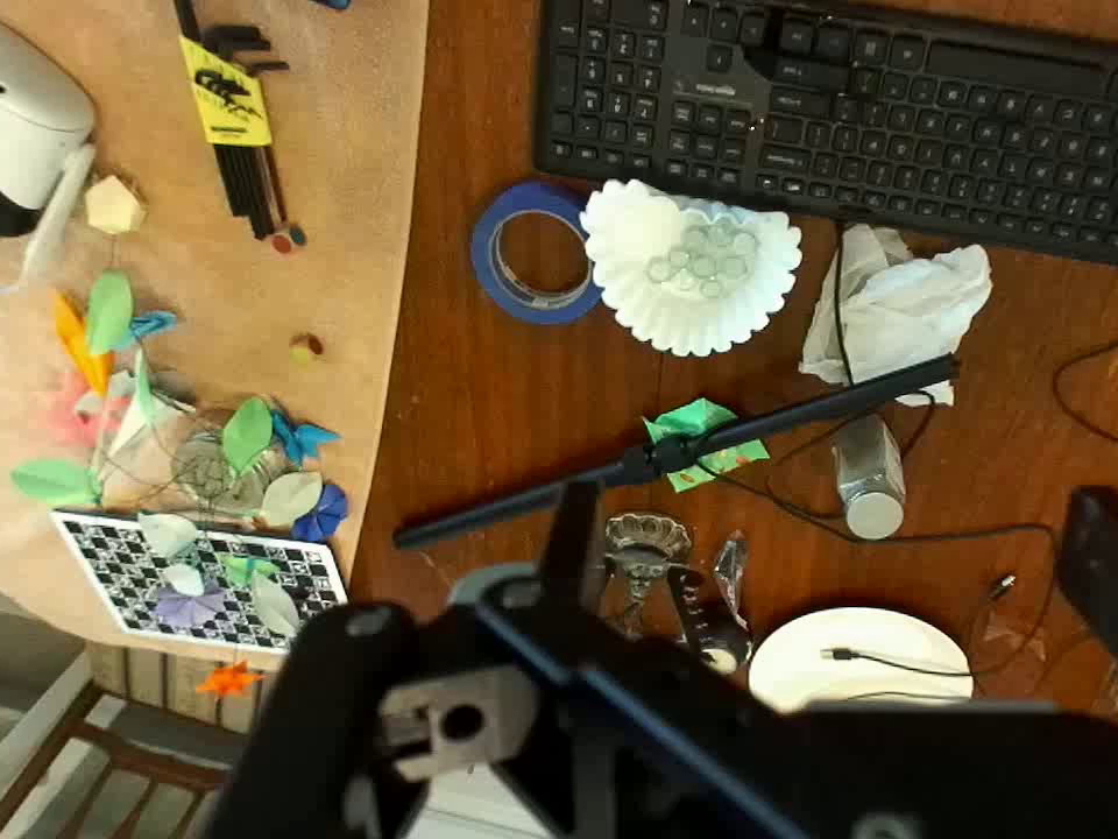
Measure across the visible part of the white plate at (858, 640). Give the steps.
Physical size: about 20.6 cm
Edge pixels: (750, 662), (963, 651)
Apparent size = sqrt((963 - 750)^2 + (662 - 651)^2) = 213 px
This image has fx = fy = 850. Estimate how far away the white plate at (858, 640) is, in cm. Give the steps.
Depth = focal length * physical size / apparent size = 850 * 20.6 / 213 = 82.2 cm
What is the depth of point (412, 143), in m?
0.626
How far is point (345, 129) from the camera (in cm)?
62.4
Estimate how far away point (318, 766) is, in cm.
8.4
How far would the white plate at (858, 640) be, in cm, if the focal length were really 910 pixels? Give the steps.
Depth = focal length * physical size / apparent size = 910 * 20.6 / 213 = 88.0 cm
